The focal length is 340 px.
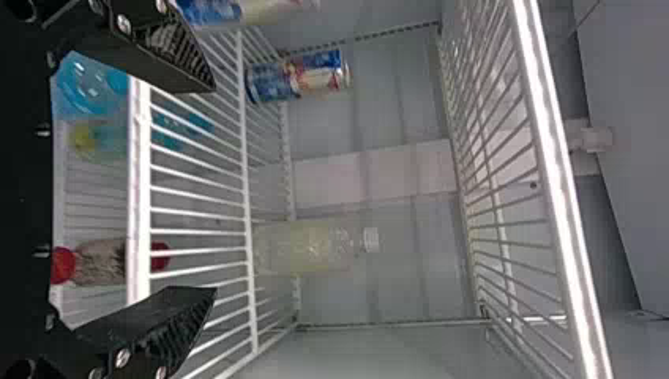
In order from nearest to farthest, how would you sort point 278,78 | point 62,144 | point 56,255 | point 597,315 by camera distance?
1. point 597,315
2. point 56,255
3. point 278,78
4. point 62,144

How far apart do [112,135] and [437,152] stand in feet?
1.548

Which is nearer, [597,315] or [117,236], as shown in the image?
[597,315]

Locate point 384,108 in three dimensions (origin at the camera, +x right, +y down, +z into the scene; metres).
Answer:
(0.076, -0.136, 0.586)

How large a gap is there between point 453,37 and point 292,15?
0.863 feet

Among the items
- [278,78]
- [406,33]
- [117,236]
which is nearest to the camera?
[278,78]

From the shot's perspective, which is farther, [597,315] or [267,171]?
[267,171]

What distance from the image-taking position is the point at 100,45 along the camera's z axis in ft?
0.374

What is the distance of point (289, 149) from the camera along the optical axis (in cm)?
59.4

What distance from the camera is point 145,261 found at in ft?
0.798

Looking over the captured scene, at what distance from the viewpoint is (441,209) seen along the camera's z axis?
54.7 centimetres

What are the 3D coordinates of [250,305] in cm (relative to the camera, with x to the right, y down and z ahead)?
(-10.3, 13.5, 39.2)

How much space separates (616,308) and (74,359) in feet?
1.959

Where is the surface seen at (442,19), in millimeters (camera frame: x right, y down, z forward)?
(161, -264, 535)

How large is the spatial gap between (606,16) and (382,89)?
0.315 m

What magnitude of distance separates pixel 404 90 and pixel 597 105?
0.904 ft

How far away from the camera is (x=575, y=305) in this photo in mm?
184

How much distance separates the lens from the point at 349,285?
56.4 cm

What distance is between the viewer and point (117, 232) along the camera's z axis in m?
0.632

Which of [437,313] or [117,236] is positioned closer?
[437,313]

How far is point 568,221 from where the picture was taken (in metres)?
0.191

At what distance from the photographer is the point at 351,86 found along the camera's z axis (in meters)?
0.602

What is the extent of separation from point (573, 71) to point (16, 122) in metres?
0.634
